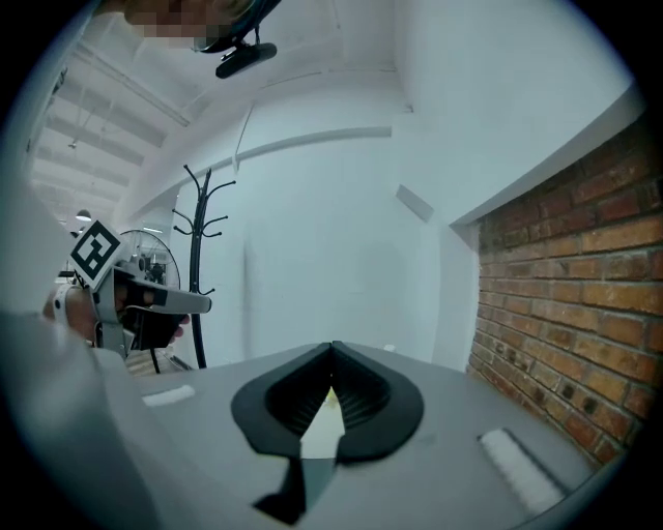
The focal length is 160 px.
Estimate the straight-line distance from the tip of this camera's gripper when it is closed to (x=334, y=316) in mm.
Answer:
796

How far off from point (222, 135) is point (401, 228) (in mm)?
1951

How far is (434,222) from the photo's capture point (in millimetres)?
678

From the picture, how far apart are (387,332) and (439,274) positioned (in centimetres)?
40.7

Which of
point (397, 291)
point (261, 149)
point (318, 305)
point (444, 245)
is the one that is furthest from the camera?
point (261, 149)

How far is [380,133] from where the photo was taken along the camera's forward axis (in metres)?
0.857

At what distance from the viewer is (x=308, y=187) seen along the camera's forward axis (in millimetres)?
953

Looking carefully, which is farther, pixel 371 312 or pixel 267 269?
pixel 267 269

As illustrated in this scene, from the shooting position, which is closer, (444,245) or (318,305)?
(444,245)

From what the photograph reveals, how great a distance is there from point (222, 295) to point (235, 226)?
21.33 inches

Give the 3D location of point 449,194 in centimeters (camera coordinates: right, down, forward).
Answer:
(52.1, -31.3, 56.4)

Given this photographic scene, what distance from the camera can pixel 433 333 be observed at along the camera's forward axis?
2.065 feet

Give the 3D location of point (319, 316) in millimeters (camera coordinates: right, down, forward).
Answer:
(-69, 301, 884)

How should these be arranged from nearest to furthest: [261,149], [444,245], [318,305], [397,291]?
1. [444,245]
2. [397,291]
3. [318,305]
4. [261,149]

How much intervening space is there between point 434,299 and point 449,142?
724 millimetres

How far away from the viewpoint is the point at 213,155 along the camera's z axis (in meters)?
1.139

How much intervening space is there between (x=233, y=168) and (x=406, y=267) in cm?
155.4

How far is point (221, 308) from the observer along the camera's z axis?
1.050 m

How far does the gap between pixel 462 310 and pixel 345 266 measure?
633 mm

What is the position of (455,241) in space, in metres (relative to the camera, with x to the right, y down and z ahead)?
(0.578, -0.107, 0.616)

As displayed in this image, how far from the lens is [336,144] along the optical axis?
92.9cm

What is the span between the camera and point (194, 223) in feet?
2.143

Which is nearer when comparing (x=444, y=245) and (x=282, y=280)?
(x=444, y=245)

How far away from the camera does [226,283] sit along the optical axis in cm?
104.8

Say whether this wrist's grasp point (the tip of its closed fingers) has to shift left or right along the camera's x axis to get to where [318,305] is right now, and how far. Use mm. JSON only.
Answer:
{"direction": "left", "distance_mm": 68}

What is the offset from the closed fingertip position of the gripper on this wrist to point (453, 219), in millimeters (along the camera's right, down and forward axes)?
(536, -248, 461)

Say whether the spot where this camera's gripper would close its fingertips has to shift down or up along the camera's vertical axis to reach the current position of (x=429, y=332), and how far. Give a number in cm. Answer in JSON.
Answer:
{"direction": "down", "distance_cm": 28.5}
